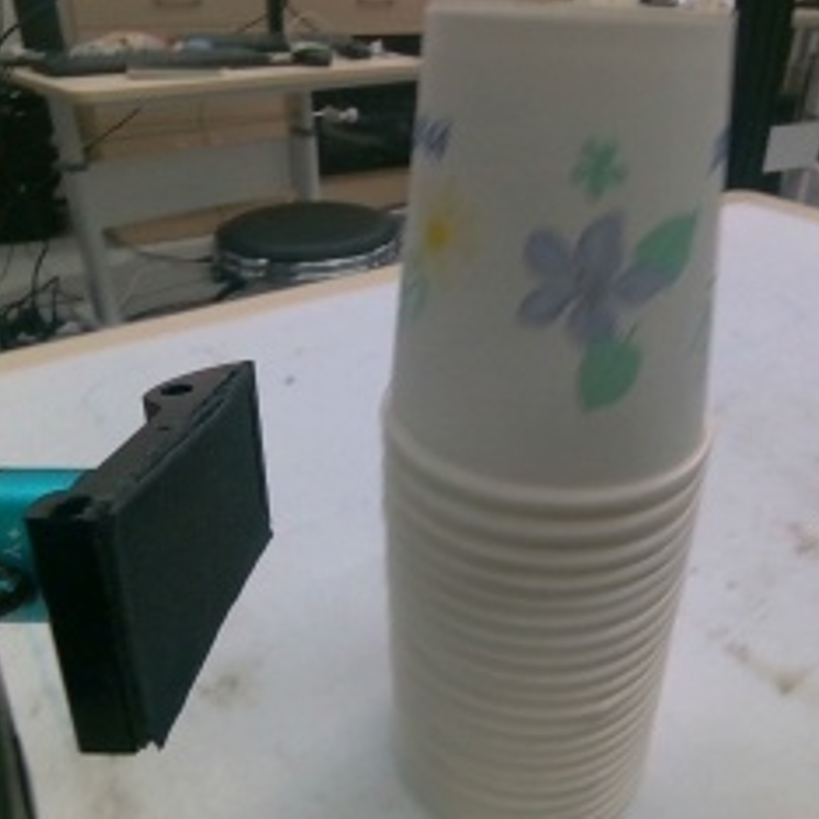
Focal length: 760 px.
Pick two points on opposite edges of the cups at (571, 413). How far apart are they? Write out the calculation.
Physical size: about 6.3 cm
Edge pixels: (388, 401), (705, 422)
Size in the image = sqrt((705 - 388)^2 + (422 - 401)^2) = 318 px
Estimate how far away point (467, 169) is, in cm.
12.4
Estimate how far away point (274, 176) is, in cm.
192.6
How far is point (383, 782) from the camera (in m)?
0.203
